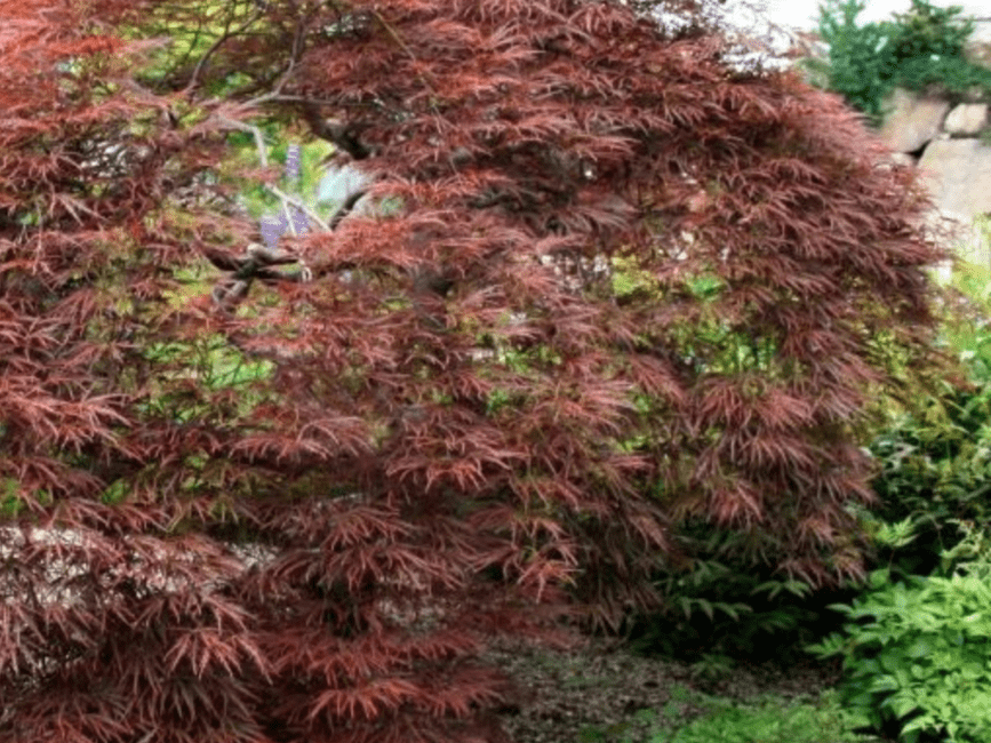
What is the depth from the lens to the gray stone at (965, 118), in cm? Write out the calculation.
Edges: (944, 121), (987, 121)
True span parallel to the image plane ≈ 27.3 cm
Apparent span = 987 − 944 = 43 px
Focal length ≈ 1730 px
Depth = focal length × true span ÷ apparent span = 1730 × 27.3 ÷ 43 = 1098.3 cm
